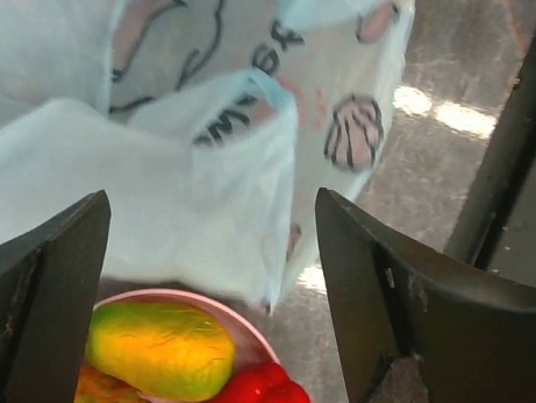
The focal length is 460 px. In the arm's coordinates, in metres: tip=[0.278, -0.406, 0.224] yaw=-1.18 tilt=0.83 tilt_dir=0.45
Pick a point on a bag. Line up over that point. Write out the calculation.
Bag: pixel (13, 13)
Going straight down, the gripper lands at: (231, 153)
Offset right in the picture ≈ -0.159 m
Offset up in the picture ≈ 0.105 m
Picture right, in the arm's axes = (cos(yaw), sin(yaw)) = (cos(-1.18), sin(-1.18)) = (0.381, -0.925)
Picture up, in the arm's axes = (-sin(yaw), cos(yaw)) = (0.925, 0.381)
Move = offset right · picture right + offset up · picture up = -0.159 · (0.381, -0.925) + 0.105 · (0.925, 0.381) = (0.037, 0.187) m
New position = tip + move = (0.278, -0.406) + (0.037, 0.187) = (0.315, -0.219) m
Length of the move = √(0.037² + 0.187²) = 0.191 m
Lined up to begin with (within 0.02 m)? 0.191 ≥ 0.02, so no
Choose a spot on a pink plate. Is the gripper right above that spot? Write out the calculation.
Pink plate: pixel (252, 348)
Going straight down, the gripper lands at: (231, 153)
Offset right in the picture ≈ 0.016 m
Offset up in the picture ≈ -0.149 m
Picture right, in the arm's axes = (cos(yaw), sin(yaw)) = (cos(-1.18), sin(-1.18)) = (0.381, -0.925)
Picture up, in the arm's axes = (-sin(yaw), cos(yaw)) = (0.925, 0.381)
Move = offset right · picture right + offset up · picture up = 0.016 · (0.381, -0.925) + (-0.149) · (0.925, 0.381) = (-0.132, -0.072) m
New position = tip + move = (0.278, -0.406) + (-0.132, -0.072) = (0.146, -0.478) m
Length of the move = √((-0.132)² + (-0.072)²) = 0.150 m
Lined up (within 0.02 m)? 0.150 ≥ 0.02, so no
